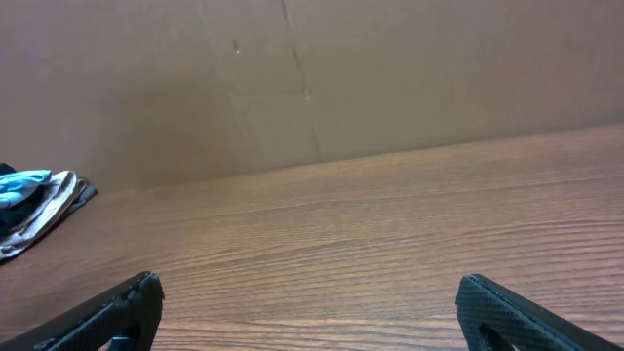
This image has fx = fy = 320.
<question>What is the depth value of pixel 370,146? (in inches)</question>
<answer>It's 24.8 in away.</answer>
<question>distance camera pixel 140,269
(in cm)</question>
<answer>45.0 cm.</answer>
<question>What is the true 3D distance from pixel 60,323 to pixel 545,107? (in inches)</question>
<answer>Close to 27.5 in.</answer>
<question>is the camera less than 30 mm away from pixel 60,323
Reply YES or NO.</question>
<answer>NO</answer>
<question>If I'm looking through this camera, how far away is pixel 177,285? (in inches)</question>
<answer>Its depth is about 15.8 in.</answer>
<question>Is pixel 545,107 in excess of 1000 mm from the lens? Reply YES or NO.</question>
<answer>NO</answer>
